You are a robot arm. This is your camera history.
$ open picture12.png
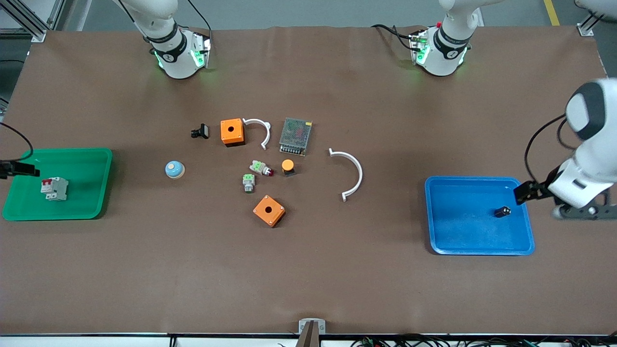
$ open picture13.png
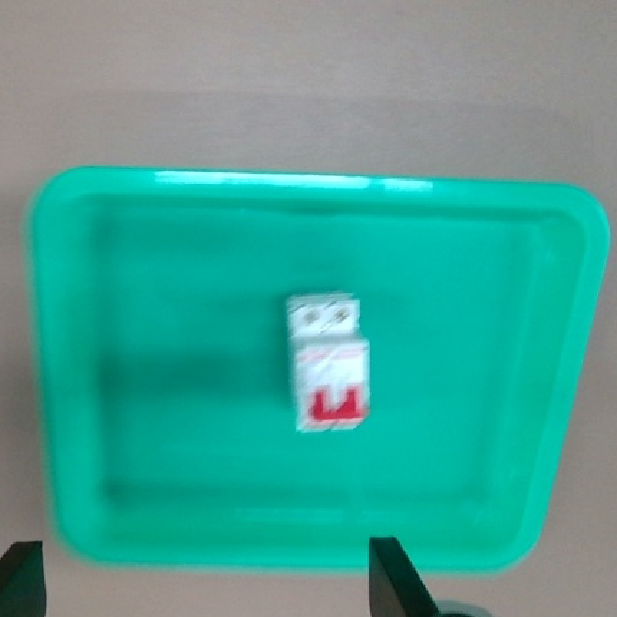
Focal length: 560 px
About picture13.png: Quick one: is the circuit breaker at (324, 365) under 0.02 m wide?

no

